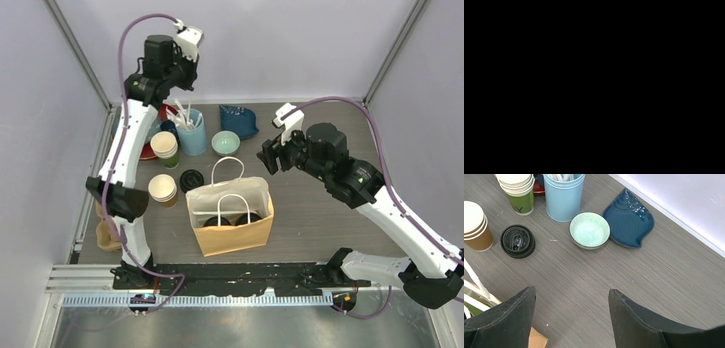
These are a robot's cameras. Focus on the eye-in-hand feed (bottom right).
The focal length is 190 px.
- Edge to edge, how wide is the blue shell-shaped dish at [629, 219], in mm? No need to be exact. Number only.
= 146
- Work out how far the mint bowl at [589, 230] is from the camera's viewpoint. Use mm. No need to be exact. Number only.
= 535
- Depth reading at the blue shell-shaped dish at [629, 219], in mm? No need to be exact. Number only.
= 569
